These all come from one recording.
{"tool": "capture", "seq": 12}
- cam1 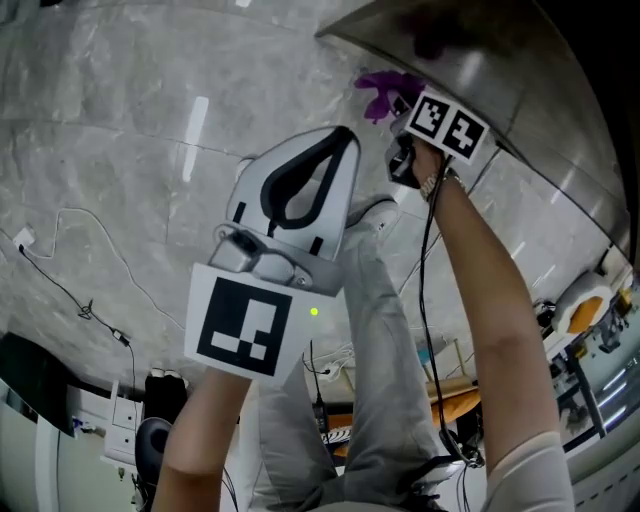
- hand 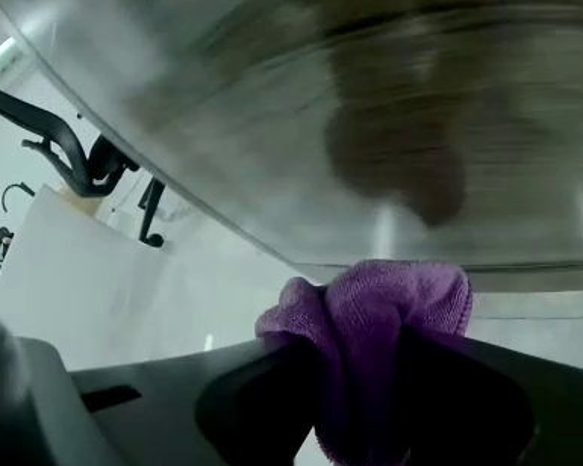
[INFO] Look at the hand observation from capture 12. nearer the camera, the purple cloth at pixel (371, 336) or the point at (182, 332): The purple cloth at pixel (371, 336)
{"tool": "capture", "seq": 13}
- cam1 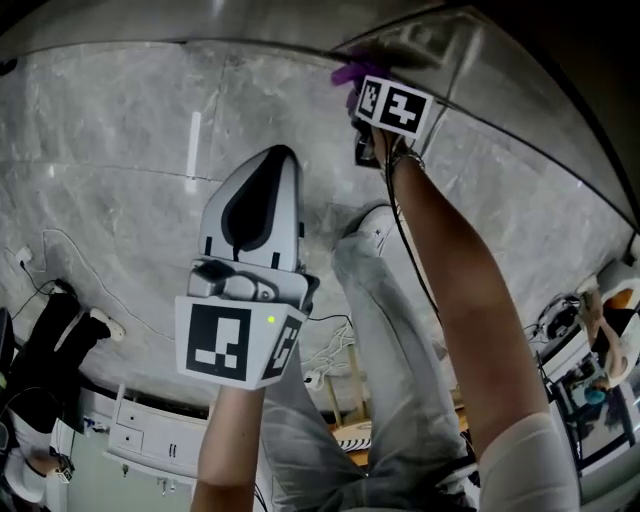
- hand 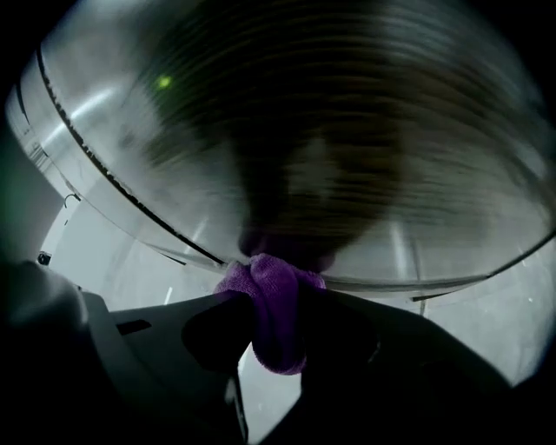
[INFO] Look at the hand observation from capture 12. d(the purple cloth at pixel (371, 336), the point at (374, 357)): 1.0 cm
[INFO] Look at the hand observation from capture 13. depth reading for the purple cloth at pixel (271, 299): 8.6 cm
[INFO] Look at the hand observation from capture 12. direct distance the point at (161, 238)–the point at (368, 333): 110.4 cm
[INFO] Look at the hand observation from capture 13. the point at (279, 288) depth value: 8.8 cm
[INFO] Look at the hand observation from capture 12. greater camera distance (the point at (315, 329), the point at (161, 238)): The point at (161, 238)
